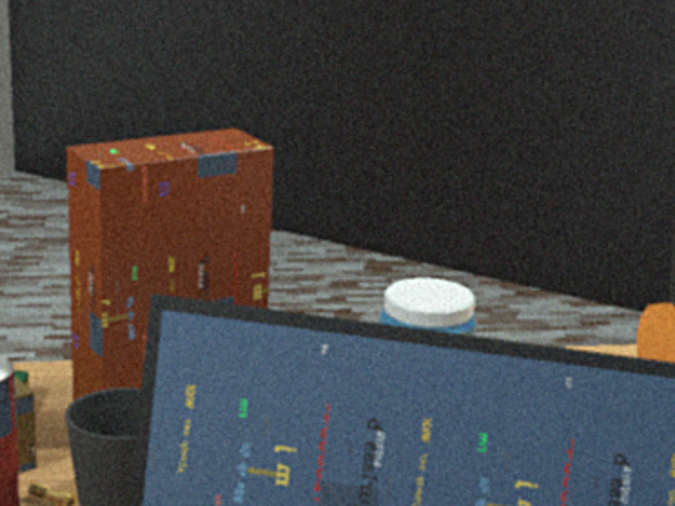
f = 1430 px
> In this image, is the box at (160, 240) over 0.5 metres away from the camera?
yes
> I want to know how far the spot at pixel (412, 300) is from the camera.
1.112 metres
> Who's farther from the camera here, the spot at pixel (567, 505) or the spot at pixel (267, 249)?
the spot at pixel (267, 249)
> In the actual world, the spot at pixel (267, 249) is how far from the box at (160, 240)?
0.101 metres
